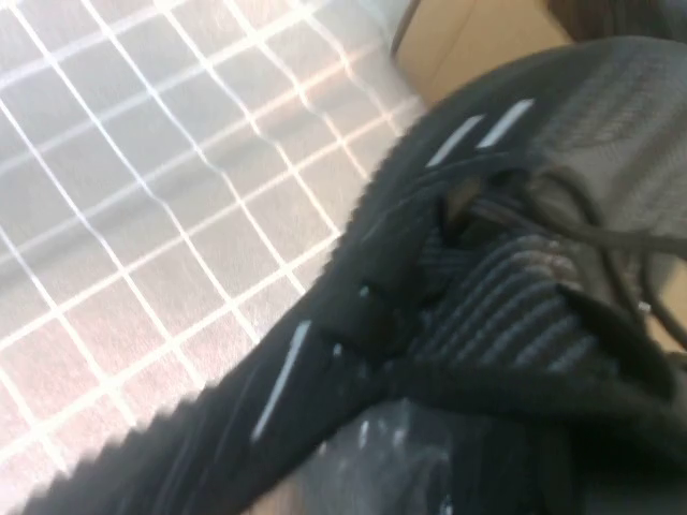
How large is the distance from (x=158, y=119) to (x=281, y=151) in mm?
77

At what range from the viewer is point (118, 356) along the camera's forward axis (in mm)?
350

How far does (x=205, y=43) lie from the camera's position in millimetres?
418

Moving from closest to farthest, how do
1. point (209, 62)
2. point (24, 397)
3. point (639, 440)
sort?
1. point (639, 440)
2. point (24, 397)
3. point (209, 62)

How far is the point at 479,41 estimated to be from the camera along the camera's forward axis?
1.188 feet

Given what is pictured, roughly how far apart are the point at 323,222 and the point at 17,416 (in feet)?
0.648

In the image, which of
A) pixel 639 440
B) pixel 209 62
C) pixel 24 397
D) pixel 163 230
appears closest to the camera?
pixel 639 440

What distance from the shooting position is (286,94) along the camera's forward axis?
418mm

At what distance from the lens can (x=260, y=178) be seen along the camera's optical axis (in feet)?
1.304

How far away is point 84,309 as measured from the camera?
35.4 centimetres

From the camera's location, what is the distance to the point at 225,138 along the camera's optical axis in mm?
401

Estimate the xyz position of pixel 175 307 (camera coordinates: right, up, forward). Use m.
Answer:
(-0.089, -0.024, 0.364)

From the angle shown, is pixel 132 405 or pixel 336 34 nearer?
pixel 132 405

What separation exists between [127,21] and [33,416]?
245 millimetres

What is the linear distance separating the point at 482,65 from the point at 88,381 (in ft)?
0.913

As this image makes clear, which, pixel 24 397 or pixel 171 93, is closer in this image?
pixel 24 397

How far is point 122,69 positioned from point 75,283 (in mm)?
139

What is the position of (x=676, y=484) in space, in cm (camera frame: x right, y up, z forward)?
(3.7, -2.4, 7.0)

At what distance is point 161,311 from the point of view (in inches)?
14.26

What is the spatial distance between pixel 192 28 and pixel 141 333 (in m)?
0.201

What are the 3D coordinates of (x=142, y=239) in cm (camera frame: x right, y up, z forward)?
(-11.0, 1.4, 37.2)

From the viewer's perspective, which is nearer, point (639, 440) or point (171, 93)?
point (639, 440)

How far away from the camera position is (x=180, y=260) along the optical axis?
0.373 metres
